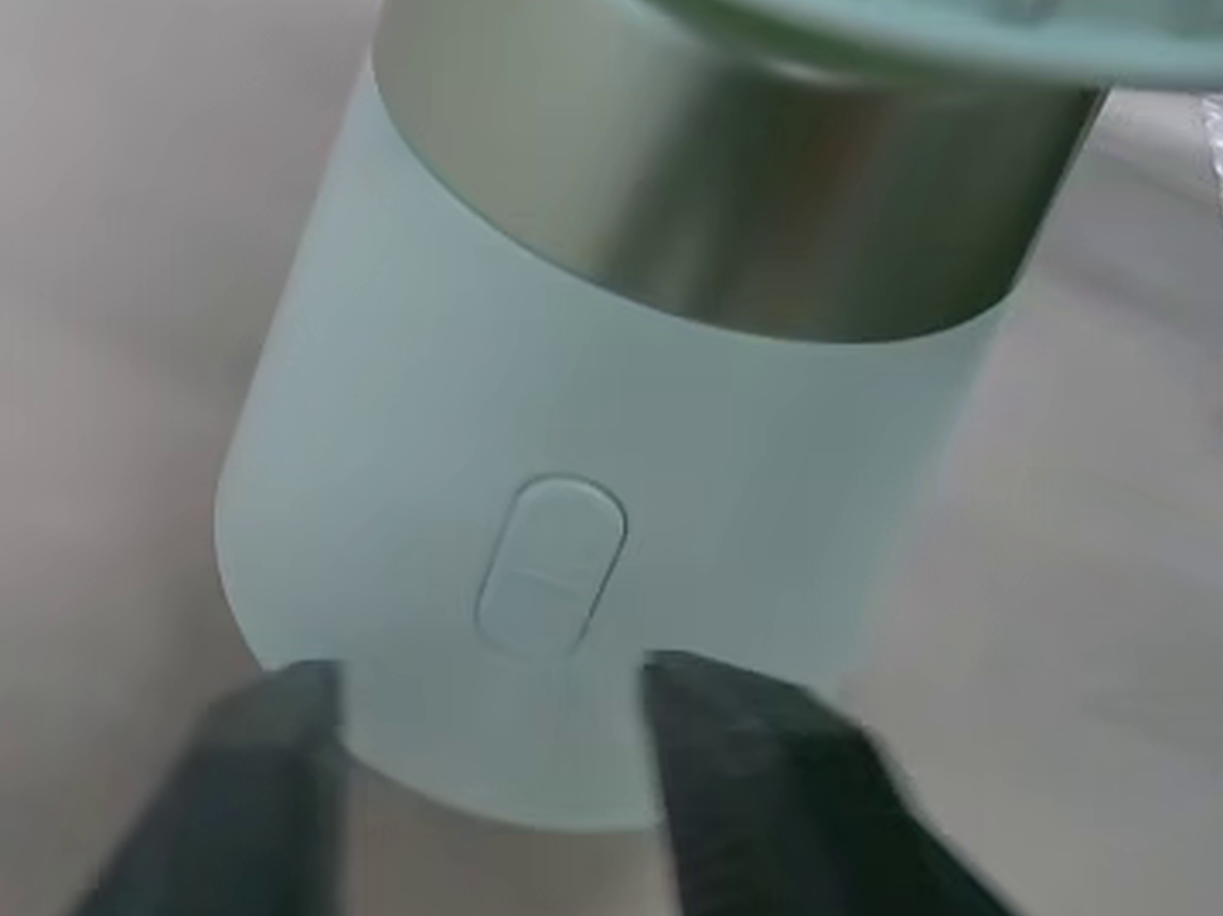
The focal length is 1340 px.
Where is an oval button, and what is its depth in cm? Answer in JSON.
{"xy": [553, 560], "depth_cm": 12.5}
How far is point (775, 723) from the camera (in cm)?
8.3
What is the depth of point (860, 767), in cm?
7.8
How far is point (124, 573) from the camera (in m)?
0.18
